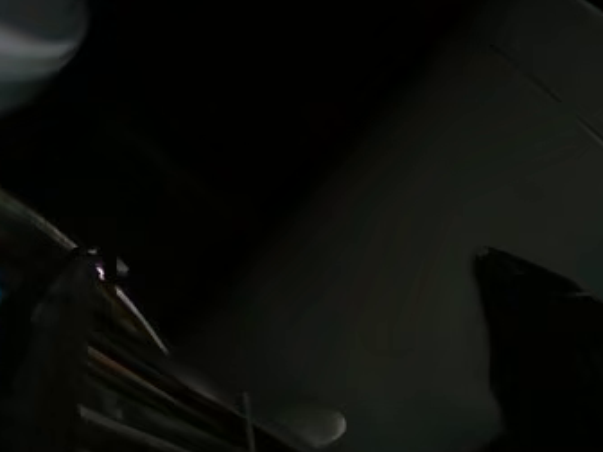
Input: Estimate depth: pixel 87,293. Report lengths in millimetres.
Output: 99 mm
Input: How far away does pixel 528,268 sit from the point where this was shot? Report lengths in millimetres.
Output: 103 mm
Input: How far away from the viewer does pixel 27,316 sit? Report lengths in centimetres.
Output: 8.1 cm
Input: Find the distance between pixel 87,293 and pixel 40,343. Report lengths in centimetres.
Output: 2.0 cm
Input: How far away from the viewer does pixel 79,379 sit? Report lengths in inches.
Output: 3.6 in
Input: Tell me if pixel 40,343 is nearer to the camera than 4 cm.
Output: no
